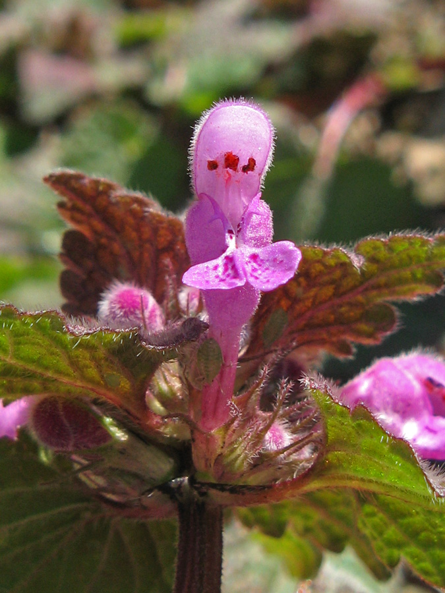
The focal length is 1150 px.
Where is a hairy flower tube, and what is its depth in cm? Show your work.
Pixel: (233, 234)
Edges: (222, 423), (235, 102)
Size in pixels = sqrt((235 - 222)^2 + (423 - 102)^2) = 321 px
Actual size: about 1.3 cm
Distance = focal length * actual size / size in pixels = 1150 * 1.3 / 321 = 4.7 cm
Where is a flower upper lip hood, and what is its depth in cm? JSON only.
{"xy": [232, 155], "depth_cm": 4.9}
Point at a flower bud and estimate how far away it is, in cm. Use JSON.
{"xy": [66, 425], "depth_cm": 5.0}
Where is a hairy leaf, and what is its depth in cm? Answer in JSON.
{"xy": [115, 242], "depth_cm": 5.8}
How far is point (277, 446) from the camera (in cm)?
4.9
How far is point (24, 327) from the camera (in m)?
0.044
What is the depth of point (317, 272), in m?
0.052
